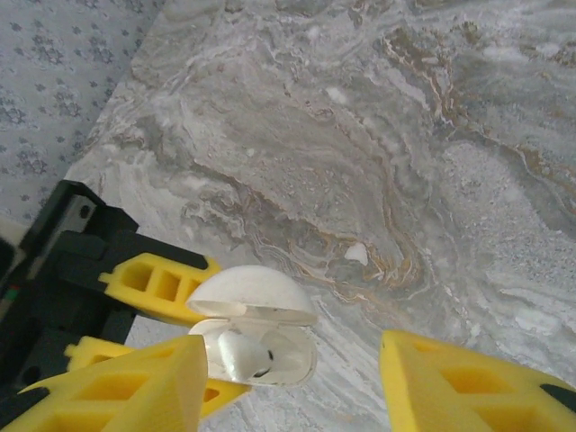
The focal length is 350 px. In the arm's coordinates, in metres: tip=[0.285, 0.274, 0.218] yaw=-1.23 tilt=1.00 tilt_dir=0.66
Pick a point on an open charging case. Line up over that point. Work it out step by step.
Open charging case: at (256, 301)
Spot straight below the gripper: (416, 374)
Gap right in the image: about -0.021 m
Gap up in the image: about 0.017 m
Image right, in the arm's axes = (cos(yaw), sin(yaw)) = (cos(-1.23), sin(-1.23)) = (0.334, -0.942)
Image up, in the arm's axes = (-sin(yaw), cos(yaw)) = (0.942, 0.334)
Move = gap right * image right + gap up * image up = -0.021 * (0.334, -0.942) + 0.017 * (0.942, 0.334) = (0.009, 0.025) m
Goal = tip + move = (0.285, 0.274) + (0.009, 0.025) = (0.294, 0.299) m
Distance to move = sqrt(0.009^2 + 0.025^2) = 0.027 m
Lined up before moving (within 0.02 m)? 0.027 >= 0.02, so no
